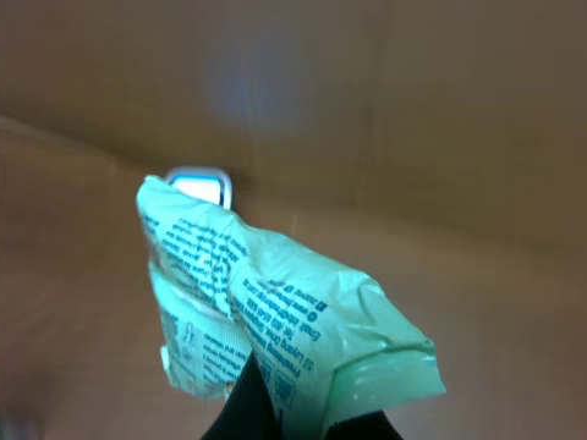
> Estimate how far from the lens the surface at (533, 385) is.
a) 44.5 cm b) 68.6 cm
a
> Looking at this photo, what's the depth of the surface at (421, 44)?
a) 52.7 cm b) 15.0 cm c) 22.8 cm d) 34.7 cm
d
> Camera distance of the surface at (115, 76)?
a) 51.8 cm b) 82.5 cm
a
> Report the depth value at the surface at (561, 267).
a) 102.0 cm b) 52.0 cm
b
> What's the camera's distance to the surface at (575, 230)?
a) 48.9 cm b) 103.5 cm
a
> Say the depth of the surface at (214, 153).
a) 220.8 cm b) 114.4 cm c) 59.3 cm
c
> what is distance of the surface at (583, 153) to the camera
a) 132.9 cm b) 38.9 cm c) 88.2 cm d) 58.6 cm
b
